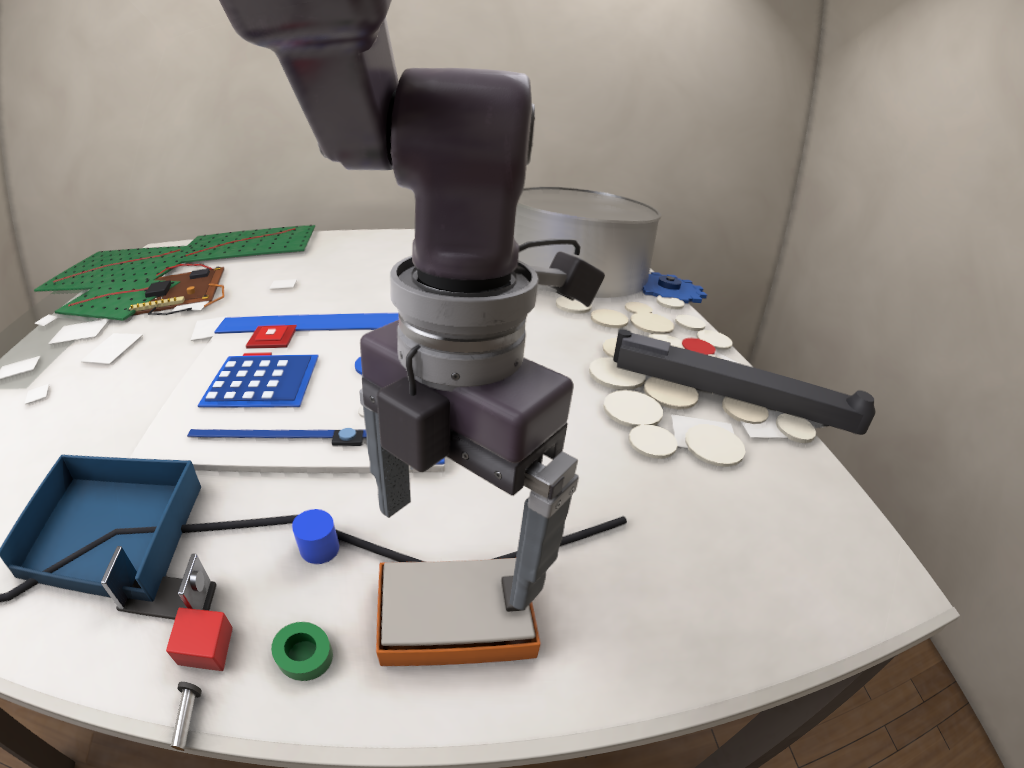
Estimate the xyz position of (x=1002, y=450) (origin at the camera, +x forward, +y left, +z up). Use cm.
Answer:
(93.2, -134.7, -18.3)

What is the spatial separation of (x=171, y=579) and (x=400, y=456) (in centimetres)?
37.9

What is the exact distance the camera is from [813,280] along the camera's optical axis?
177.1 cm

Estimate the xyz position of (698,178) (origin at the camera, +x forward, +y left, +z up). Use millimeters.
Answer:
(1759, -715, 788)

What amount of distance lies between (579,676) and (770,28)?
2.139m

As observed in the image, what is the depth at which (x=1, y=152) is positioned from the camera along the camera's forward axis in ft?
3.878

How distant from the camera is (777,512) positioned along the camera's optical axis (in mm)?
585

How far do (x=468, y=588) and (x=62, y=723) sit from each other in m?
1.285

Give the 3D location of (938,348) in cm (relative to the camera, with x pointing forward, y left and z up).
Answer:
(117.7, -130.5, 10.9)

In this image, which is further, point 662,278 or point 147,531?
point 662,278

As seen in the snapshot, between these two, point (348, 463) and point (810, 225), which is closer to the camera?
point (348, 463)

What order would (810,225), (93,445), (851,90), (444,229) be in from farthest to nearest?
1. (810,225)
2. (851,90)
3. (93,445)
4. (444,229)

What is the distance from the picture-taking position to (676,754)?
2.971 ft

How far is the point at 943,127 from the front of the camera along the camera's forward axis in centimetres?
102.3

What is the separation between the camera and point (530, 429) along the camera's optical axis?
0.743 ft

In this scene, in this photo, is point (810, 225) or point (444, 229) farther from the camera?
point (810, 225)

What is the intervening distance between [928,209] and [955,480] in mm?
836

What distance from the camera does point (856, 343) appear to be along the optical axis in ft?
5.089

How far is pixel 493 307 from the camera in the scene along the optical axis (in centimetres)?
21.1

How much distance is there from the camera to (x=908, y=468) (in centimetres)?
129.6

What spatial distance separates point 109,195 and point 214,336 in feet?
4.261

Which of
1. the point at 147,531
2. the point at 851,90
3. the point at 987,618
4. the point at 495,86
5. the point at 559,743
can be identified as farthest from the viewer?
the point at 851,90

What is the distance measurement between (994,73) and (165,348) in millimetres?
2181
